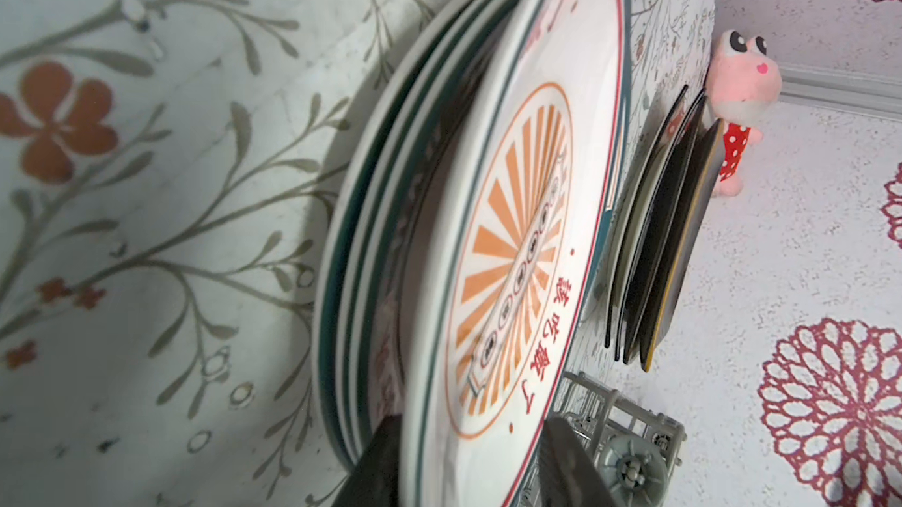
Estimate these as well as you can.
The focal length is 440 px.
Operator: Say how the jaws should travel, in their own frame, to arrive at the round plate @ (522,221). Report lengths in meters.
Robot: right 0.018 / up 0.010 / forward 0.070
